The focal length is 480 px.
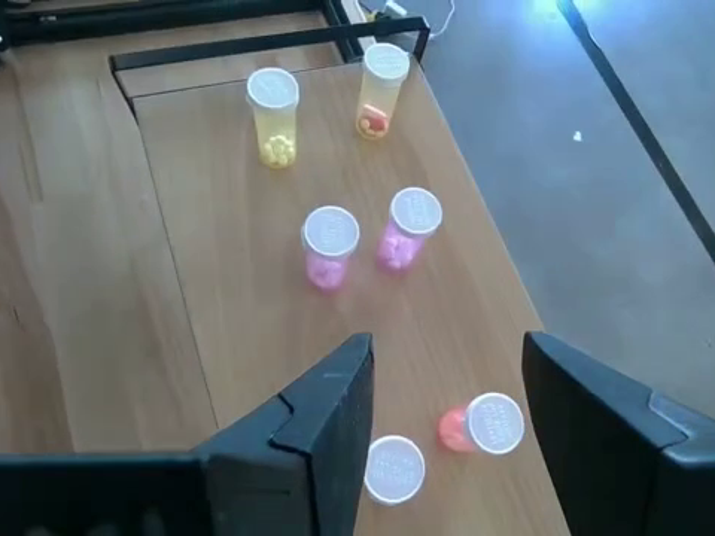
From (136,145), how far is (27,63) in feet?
0.43

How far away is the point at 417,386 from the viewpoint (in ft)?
0.89

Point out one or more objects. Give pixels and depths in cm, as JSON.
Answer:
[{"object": "red-orange bottle", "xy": [478, 426], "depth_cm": 20.8}]

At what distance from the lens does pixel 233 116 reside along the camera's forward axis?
0.32 metres

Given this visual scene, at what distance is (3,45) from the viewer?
1.539ft

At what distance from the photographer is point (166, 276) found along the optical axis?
43.0cm

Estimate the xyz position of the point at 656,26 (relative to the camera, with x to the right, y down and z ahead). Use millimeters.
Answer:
(1220, -993, 1838)

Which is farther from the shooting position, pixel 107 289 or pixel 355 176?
pixel 107 289

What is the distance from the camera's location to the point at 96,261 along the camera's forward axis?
42.8cm

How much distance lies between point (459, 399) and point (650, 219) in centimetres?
155.1

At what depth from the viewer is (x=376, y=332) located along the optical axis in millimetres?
280

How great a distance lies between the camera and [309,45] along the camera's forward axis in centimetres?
32.9

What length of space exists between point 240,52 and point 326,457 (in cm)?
31.6

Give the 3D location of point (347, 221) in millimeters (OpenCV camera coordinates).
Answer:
(-4, -23, 236)

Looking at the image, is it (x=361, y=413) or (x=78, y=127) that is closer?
(x=361, y=413)

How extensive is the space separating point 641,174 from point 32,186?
1.70 metres

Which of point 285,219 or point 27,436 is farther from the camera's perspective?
point 27,436

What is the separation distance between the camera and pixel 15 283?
414mm
